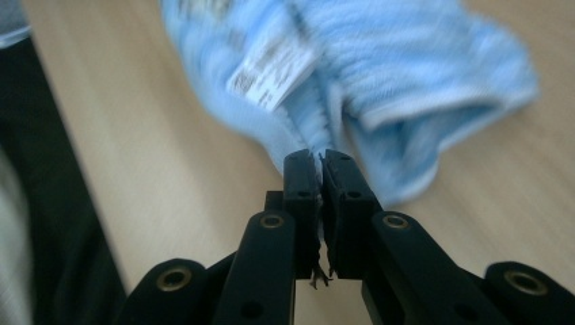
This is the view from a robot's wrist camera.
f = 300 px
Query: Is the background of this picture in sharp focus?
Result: No, the background is blurry, while the black parts nearest the camera look sharper.
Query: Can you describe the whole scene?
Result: A black gripper with its two fingers close together reaches towards a light blue, fluffy cloth with a white printed tag. The cloth lies on a light, wood-coloured surface. A dark area is visible beyond the surface on the left.
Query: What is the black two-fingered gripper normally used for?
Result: It is normally used to grasp, hold and move objects.
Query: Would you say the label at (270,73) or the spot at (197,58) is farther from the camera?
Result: the spot at (197,58)
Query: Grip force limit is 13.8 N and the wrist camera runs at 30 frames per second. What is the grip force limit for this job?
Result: The grip force limit is 13.8 N.
